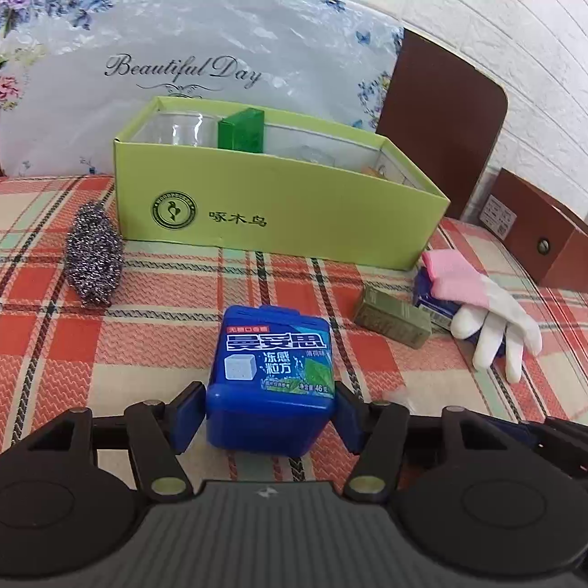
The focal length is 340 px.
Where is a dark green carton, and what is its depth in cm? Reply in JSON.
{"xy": [242, 129], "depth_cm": 30.1}
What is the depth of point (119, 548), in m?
0.041
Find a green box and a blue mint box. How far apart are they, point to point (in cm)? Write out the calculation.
Green box: at (272, 212), depth ≈ 25.6 cm
Blue mint box: at (272, 375), depth ≈ 13.2 cm
Gap across the image ≈ 10.1 cm
Depth gap = 25.6 - 13.2 = 12.4 cm
Distance = √(gap across the image² + depth gap²) = √(10.1² + 12.4²) = 16.0 cm
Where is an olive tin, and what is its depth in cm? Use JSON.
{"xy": [391, 312], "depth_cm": 23.8}
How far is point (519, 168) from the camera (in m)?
0.443
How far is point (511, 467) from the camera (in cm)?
5.5
